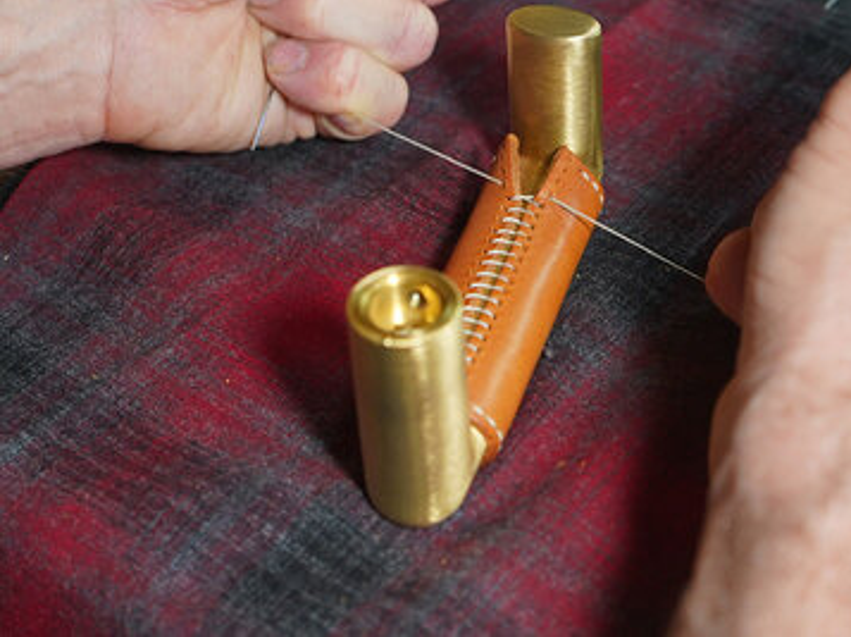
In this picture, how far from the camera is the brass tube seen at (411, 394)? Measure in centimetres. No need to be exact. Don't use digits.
Forty-six centimetres.
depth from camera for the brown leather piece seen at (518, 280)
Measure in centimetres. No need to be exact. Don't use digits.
Fifty-two centimetres.
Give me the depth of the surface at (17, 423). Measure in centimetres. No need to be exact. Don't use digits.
Fifty-two centimetres.
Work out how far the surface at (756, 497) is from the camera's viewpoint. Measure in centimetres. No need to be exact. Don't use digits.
Forty-six centimetres.
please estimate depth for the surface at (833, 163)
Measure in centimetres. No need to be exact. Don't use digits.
Forty-nine centimetres.
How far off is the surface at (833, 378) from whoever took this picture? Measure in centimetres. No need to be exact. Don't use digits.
Forty-seven centimetres.
